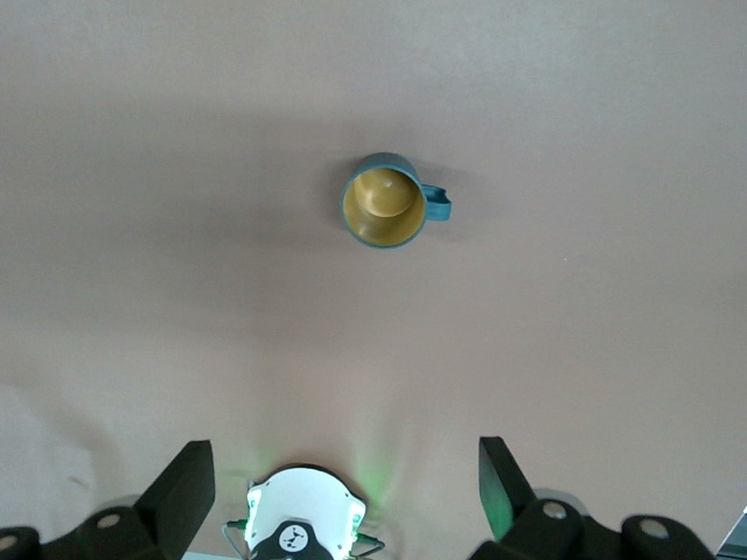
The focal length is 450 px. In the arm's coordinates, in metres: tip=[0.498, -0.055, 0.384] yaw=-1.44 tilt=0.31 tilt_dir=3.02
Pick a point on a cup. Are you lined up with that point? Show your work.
Cup: pixel (388, 204)
Where the gripper would land: (388, 200)
Gap right in the picture ≈ -0.001 m
Gap up in the picture ≈ -0.004 m
Picture right, in the arm's axes = (cos(yaw), sin(yaw)) = (cos(-1.44), sin(-1.44)) = (0.130, -0.991)
Picture up, in the arm's axes = (-sin(yaw), cos(yaw)) = (0.991, 0.130)
Move = gap right × picture right + gap up × picture up = -0.001 × (0.130, -0.991) + (-0.004) × (0.991, 0.130) = (-0.004, 0.000) m
New position = tip + move = (0.498, -0.055) + (-0.004, 0.000) = (0.494, -0.055) m
Length of the move = √((-0.004)² + 0.000²) = 0.004 m
Lined up (within 0.02 m)? 0.004 < 0.02, so yes
